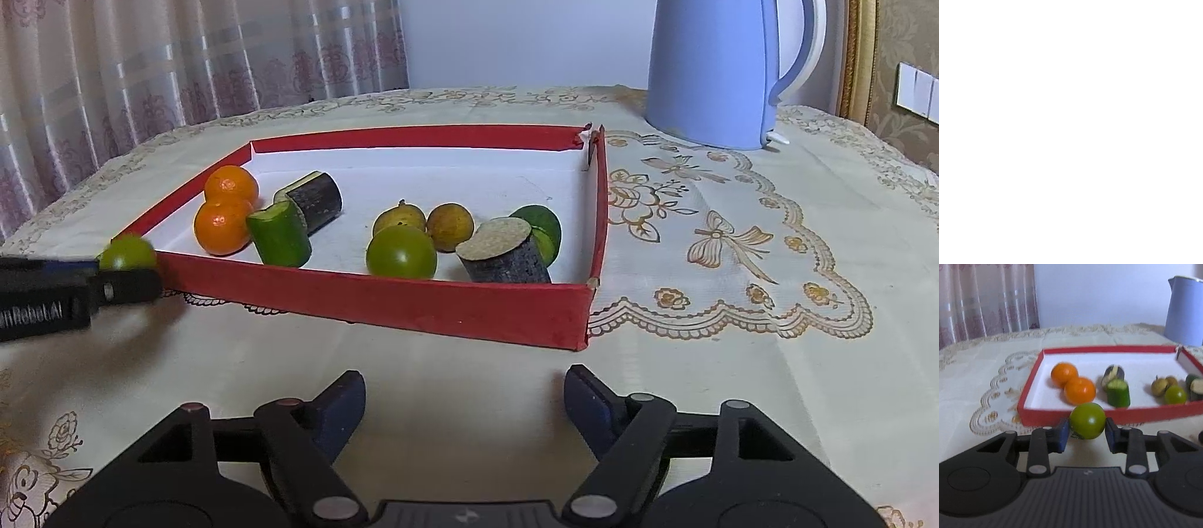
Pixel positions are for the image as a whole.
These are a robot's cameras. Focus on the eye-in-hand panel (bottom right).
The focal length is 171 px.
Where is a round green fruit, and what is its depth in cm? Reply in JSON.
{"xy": [1087, 421], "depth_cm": 13.8}
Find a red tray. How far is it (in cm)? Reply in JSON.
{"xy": [1161, 412], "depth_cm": 20.2}
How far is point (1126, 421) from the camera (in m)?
0.21
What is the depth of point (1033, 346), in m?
0.46
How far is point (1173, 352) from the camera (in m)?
0.37
